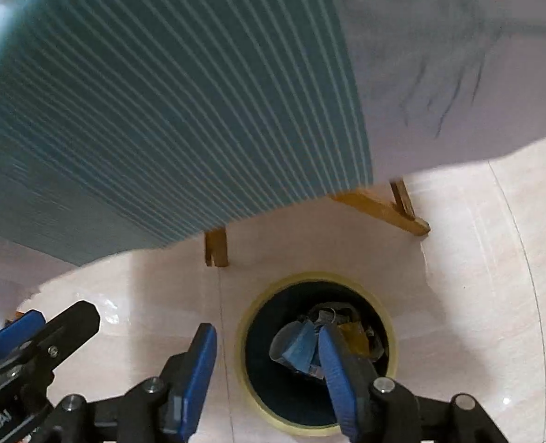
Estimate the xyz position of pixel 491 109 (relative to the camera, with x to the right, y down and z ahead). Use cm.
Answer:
(8.1, -4.5, 7.7)

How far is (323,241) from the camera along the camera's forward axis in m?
0.655

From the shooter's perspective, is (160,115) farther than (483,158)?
No

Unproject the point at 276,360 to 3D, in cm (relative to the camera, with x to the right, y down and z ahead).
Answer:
(0.6, 23.8, 44.6)

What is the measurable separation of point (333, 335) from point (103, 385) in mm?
1056

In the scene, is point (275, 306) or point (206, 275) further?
point (206, 275)

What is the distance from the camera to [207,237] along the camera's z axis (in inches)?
21.17

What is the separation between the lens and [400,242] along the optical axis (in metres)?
0.583

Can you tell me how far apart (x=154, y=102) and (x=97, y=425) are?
0.097 m

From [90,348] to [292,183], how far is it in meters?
1.119

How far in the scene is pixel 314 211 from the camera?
69.4cm

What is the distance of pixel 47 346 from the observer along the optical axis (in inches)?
3.14

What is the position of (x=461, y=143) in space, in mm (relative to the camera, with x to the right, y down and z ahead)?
(78, -35, 96)

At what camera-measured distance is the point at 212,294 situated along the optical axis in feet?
2.371

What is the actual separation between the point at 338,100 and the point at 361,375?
0.086 m

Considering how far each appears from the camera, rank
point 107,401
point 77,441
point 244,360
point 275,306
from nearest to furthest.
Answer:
point 77,441
point 107,401
point 244,360
point 275,306

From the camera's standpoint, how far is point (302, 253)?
665mm

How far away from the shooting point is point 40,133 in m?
0.072

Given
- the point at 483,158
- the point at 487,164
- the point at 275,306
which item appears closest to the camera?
the point at 483,158

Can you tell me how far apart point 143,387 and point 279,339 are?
1.439ft

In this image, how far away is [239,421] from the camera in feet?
1.842

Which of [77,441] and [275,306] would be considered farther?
[275,306]
